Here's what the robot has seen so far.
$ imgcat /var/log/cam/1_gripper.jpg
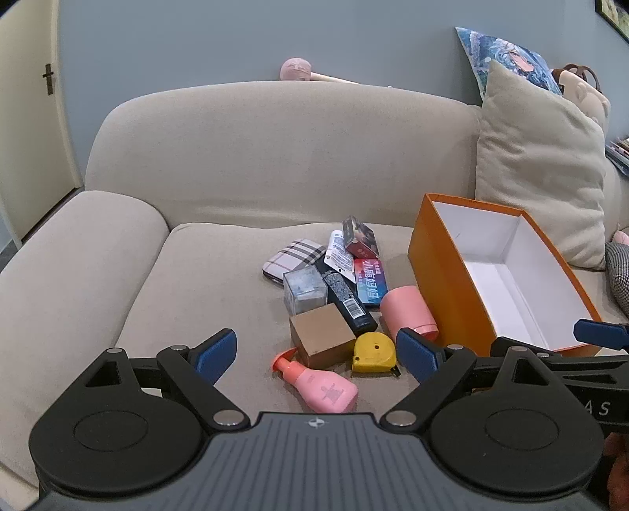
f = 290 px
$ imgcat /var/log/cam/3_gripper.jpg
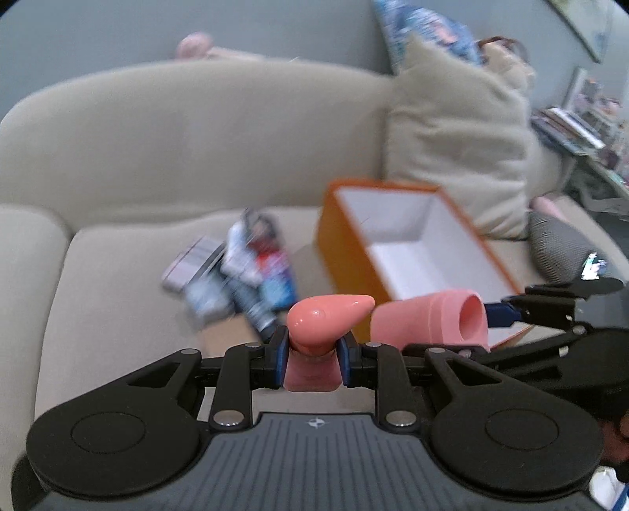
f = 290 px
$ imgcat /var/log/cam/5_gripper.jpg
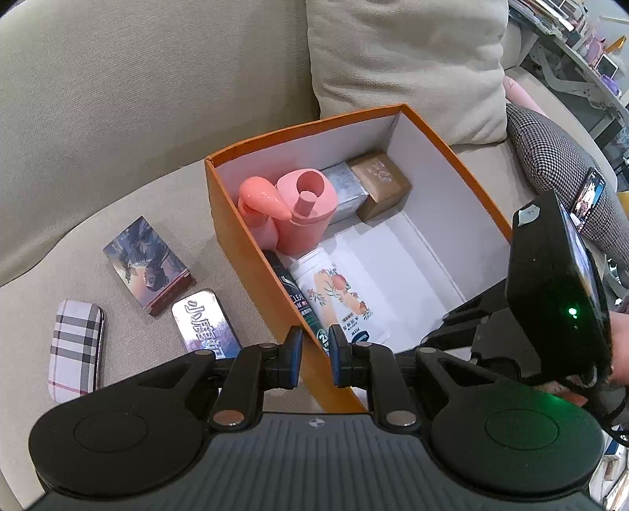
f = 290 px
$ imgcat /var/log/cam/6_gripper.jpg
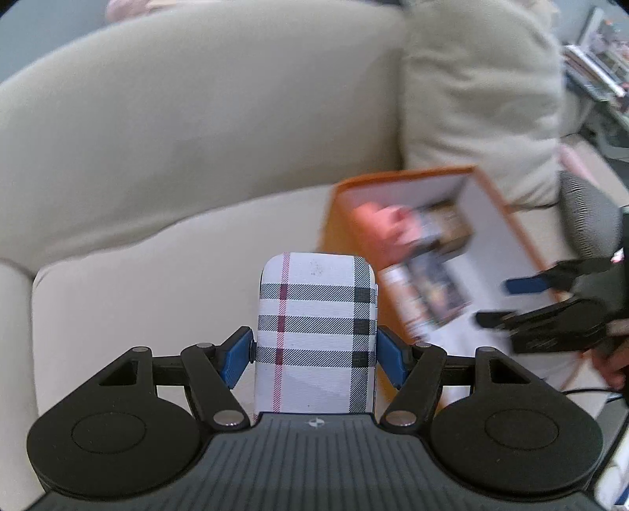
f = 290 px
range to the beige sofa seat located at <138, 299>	324 mm
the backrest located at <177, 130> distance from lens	314 mm
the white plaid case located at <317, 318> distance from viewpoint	131 mm
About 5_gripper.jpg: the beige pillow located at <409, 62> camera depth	296 mm
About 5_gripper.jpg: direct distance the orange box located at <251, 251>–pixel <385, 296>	166 mm
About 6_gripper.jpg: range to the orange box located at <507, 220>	314 mm
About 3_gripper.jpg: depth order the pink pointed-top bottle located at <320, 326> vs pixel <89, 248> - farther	Pixel <89, 248>
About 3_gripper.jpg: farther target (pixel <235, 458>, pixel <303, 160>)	Pixel <303, 160>
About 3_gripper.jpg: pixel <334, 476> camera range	43 mm
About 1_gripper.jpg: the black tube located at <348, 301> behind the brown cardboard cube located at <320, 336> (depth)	53 mm
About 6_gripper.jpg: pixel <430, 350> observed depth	95 mm
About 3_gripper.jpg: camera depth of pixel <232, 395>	69 mm
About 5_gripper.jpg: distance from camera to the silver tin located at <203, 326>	229 mm
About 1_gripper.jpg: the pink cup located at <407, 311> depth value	319 mm
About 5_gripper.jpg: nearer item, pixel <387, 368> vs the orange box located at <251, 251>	Pixel <387, 368>
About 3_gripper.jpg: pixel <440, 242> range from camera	476 mm
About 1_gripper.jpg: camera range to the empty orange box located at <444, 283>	330 mm
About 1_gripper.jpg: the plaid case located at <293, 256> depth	430 mm
